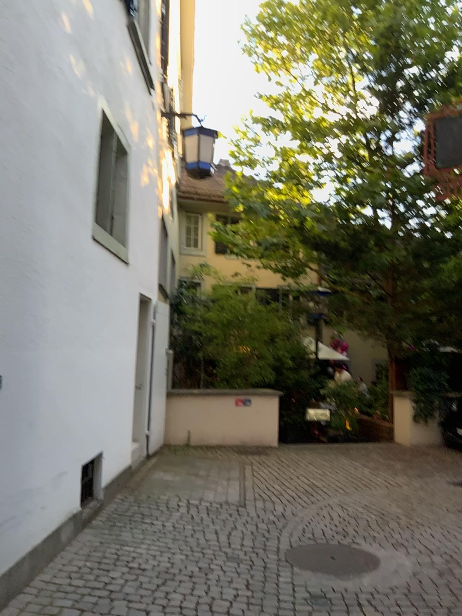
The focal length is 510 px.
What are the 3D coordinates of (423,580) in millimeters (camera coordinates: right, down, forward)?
(1389, 2000, 3693)

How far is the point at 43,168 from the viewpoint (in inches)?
120

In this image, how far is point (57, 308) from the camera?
337 cm

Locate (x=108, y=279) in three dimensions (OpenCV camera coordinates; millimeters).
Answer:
(-1101, -200, 4652)

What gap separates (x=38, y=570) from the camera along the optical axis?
10.5 ft

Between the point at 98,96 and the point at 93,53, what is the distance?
1.07 ft

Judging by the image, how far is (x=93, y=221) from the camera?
165 inches

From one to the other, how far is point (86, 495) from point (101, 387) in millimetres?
878

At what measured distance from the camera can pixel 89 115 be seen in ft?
12.9

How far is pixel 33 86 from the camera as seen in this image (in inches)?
113

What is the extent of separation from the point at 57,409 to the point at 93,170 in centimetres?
191

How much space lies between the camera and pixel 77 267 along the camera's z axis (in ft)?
12.3

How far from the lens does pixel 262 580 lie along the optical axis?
143 inches

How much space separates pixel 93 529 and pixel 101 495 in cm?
44

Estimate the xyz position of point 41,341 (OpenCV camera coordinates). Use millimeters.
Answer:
(-1141, 244, 3105)

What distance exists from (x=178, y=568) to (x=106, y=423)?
145 centimetres

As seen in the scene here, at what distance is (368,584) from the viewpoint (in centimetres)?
360
